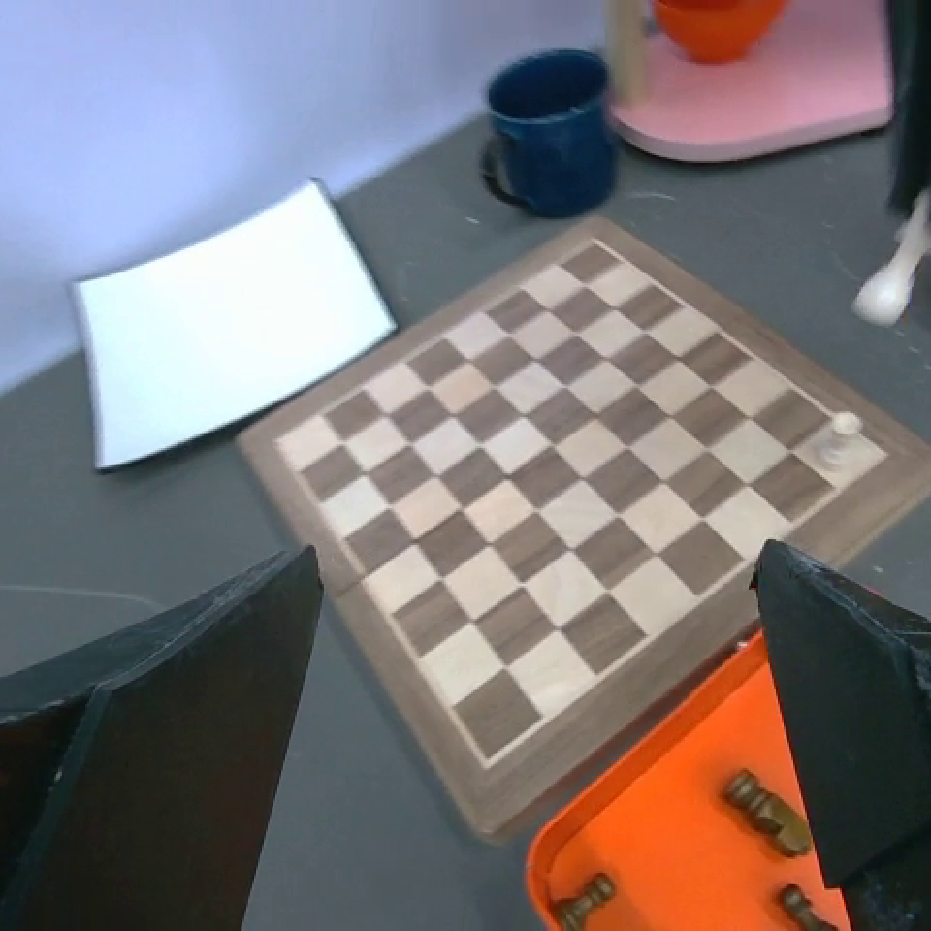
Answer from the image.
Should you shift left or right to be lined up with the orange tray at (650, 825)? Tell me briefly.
Right, that's it.
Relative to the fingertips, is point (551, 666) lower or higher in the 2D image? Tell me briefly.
Point (551, 666) is lower in the 2D image.
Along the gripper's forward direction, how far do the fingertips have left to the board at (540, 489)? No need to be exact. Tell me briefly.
172 mm in the pointing direction.
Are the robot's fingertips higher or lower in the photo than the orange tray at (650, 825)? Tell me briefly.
The robot's fingertips are higher in the photo.
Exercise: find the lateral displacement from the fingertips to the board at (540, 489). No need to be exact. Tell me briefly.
Best guess: 3 mm right.
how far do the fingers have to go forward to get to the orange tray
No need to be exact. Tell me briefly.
11 mm more.
